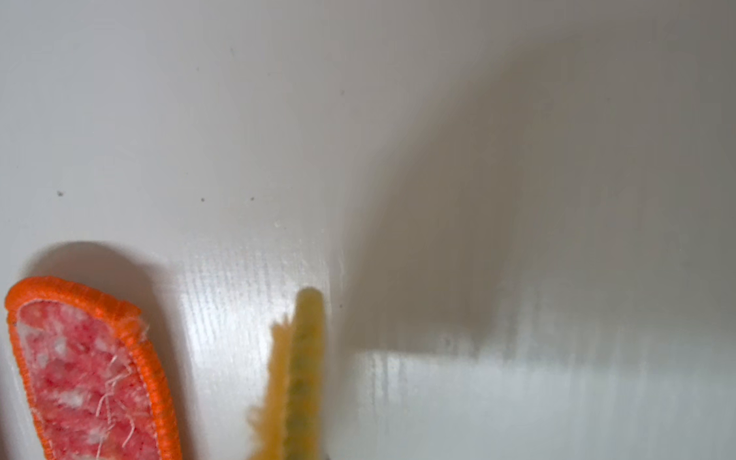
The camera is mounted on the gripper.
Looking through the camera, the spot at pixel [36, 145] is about 10.7 centimeters away.
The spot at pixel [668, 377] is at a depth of 11.6 centimeters.
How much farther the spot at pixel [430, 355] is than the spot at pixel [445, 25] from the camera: 2.3 centimeters.
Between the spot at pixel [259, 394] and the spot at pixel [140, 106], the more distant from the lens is the spot at pixel [259, 394].
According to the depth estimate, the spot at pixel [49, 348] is 12.1 centimeters from the camera.
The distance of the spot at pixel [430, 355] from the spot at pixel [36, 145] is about 11.9 centimeters.
